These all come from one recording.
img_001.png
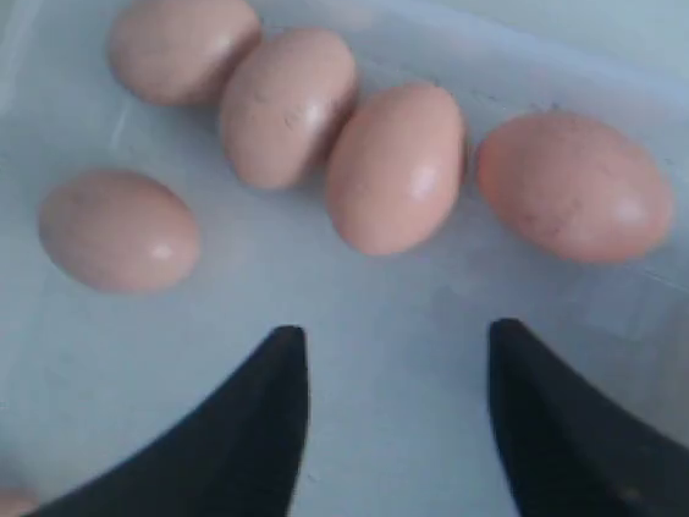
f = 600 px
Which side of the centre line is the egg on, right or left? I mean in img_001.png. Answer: left
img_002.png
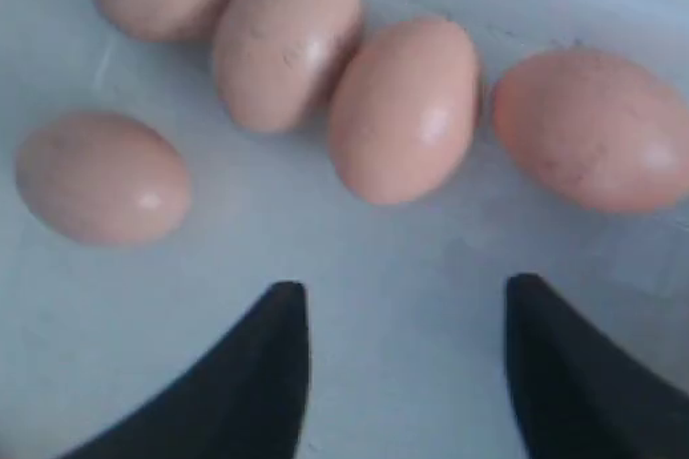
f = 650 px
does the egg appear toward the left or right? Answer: left
